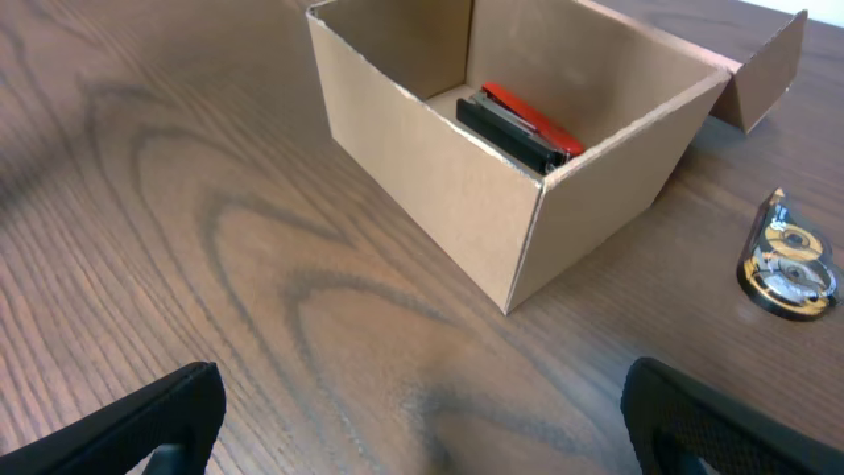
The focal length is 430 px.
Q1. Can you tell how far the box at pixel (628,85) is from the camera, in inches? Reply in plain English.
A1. Estimated at 10 inches.

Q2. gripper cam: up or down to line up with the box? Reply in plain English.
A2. Needs to go up.

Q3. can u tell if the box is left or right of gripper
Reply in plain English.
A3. Right, judging by the image.

